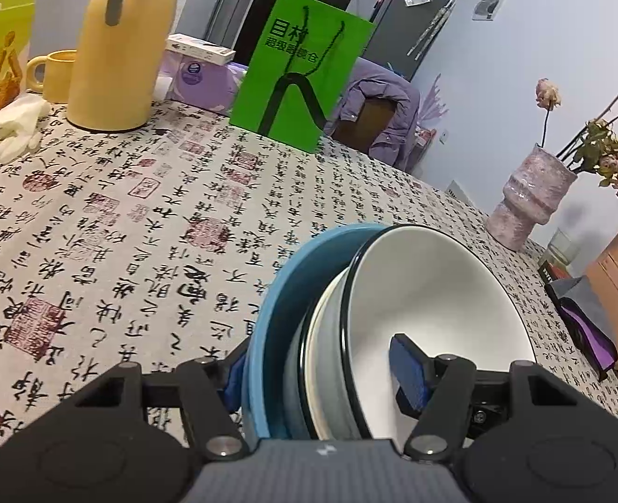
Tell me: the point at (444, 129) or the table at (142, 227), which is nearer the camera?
For the point at (444, 129) versus the table at (142, 227), closer to the camera is the table at (142, 227).
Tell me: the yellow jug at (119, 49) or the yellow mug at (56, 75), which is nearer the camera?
For the yellow jug at (119, 49) versus the yellow mug at (56, 75), closer to the camera is the yellow jug.
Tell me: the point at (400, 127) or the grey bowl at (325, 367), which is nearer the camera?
For the point at (400, 127) versus the grey bowl at (325, 367), closer to the camera is the grey bowl at (325, 367).
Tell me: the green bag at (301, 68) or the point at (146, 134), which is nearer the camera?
For the green bag at (301, 68) versus the point at (146, 134), closer to the camera is the point at (146, 134).
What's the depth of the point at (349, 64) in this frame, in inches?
From the lens, the point at (349, 64) is about 22.3 in away.
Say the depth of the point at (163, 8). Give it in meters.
Looking through the camera, the point at (163, 8) is about 0.370 m away.
